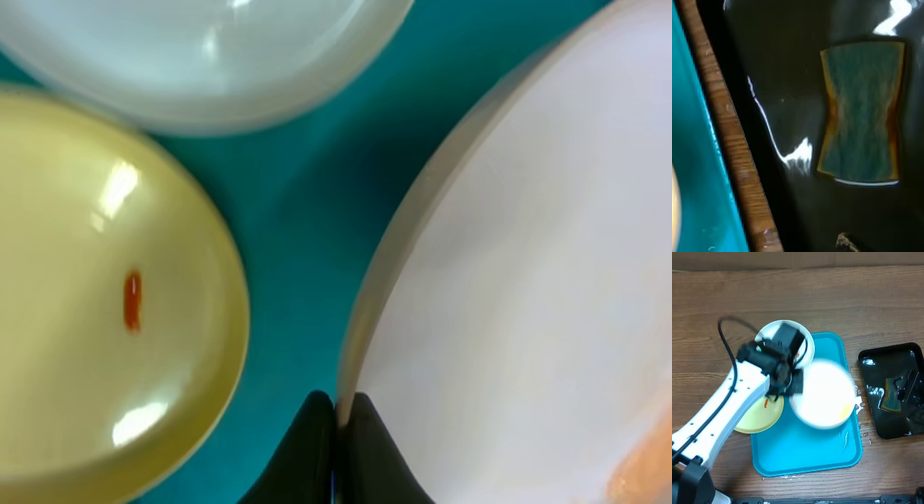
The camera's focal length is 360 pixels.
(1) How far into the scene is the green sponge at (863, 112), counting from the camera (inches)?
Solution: Approximately 10.0 inches
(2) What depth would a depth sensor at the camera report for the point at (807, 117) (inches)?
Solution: Approximately 11.2 inches
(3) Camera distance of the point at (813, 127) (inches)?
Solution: Approximately 11.2 inches
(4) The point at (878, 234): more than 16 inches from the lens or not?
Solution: No
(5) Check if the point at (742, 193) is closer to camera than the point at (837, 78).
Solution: No
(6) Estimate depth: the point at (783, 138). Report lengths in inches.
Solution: Approximately 11.4 inches
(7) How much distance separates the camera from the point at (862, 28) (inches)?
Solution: Approximately 10.8 inches
